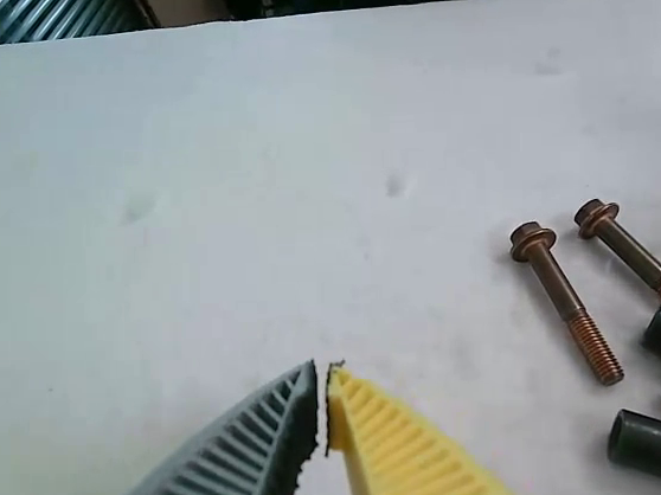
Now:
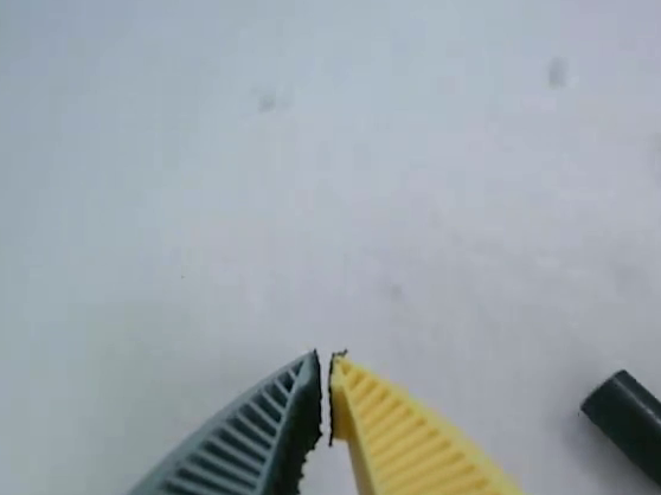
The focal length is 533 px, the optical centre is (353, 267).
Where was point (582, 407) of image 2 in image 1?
hidden
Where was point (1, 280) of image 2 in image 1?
out of view
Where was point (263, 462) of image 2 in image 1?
on the gripper
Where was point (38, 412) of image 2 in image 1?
out of view
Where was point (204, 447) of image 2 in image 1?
on the gripper
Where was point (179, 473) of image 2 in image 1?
on the gripper
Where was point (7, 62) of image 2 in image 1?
out of view
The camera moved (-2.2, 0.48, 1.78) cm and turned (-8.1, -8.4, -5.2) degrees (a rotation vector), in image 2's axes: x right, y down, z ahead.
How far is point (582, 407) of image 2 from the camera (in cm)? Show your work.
Same point in image 1: hidden, so can't triangulate
Depth by eye ≈ 17.5 cm
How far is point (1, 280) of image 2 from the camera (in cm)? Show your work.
Same point in image 1: out of view, so can't triangulate
Depth by eye ≈ 27.1 cm
